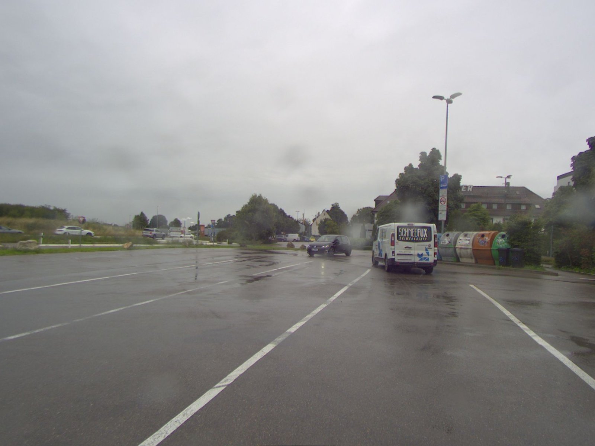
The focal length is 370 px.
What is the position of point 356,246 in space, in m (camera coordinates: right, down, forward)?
(8.66, 3.29, 53.37)

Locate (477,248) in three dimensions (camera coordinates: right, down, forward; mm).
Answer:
(9619, 1286, 19503)

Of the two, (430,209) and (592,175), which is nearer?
(592,175)

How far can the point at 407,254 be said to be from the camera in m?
14.0

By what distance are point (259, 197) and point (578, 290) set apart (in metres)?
31.7

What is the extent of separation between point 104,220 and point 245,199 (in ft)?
142

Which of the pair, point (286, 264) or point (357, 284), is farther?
point (286, 264)

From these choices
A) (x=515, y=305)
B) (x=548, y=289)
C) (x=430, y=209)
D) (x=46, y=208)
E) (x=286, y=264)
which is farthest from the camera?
(x=46, y=208)

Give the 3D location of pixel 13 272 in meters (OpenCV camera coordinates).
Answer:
(-8.36, 1.41, 10.84)

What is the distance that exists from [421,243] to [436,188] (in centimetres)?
1119

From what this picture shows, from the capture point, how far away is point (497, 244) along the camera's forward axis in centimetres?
1791

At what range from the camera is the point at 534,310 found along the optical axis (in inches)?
682

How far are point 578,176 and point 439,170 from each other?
863 cm

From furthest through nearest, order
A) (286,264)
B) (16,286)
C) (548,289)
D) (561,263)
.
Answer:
(561,263) > (286,264) > (548,289) > (16,286)

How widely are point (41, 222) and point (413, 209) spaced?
5380 centimetres

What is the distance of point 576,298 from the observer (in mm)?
8643

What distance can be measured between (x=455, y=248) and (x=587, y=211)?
6410 mm

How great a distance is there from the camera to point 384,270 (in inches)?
559

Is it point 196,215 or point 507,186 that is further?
point 507,186

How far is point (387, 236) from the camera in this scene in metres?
14.3

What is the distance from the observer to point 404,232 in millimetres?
13895

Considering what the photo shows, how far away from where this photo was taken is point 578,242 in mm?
21150

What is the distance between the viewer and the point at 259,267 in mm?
14281
